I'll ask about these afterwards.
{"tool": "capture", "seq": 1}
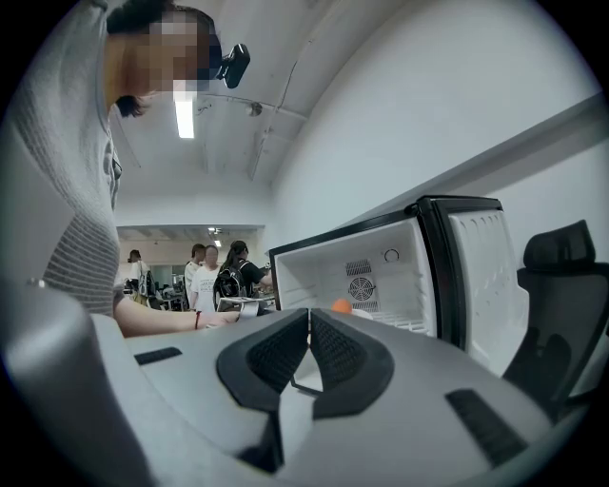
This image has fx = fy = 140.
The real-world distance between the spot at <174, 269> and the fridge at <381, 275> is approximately 5.04 metres.
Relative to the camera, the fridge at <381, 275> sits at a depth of 0.45 metres.
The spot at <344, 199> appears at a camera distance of 1.23 metres.
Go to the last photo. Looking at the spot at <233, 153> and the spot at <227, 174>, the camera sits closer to the spot at <233, 153>.
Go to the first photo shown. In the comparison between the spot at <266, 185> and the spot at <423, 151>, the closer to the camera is the spot at <423, 151>.
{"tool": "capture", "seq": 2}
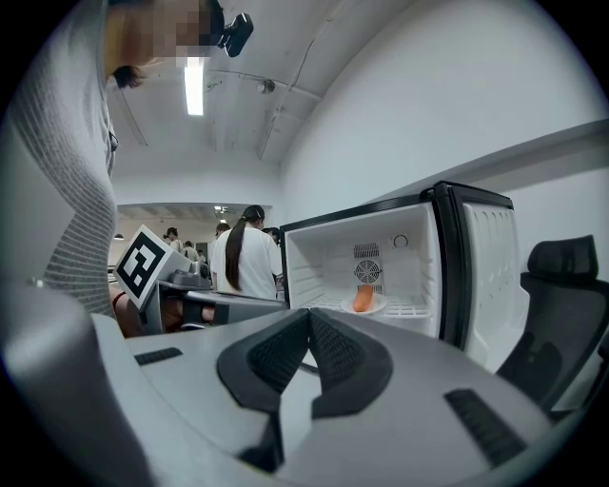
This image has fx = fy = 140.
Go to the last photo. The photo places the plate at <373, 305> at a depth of 0.36 metres.
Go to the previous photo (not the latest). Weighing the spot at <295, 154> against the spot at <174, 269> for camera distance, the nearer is the spot at <295, 154>.
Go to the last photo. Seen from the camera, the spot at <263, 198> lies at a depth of 2.80 metres.
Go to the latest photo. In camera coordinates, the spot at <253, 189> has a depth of 2.71 metres.
